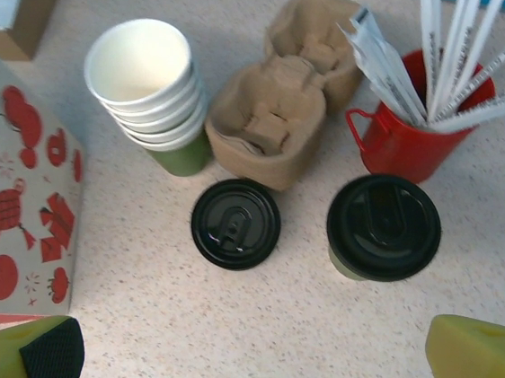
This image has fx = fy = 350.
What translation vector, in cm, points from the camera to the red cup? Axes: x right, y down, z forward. (14.7, -5.1, 33.8)
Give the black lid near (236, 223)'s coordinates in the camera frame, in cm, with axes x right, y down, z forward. (-1.0, 2.2, 36.1)
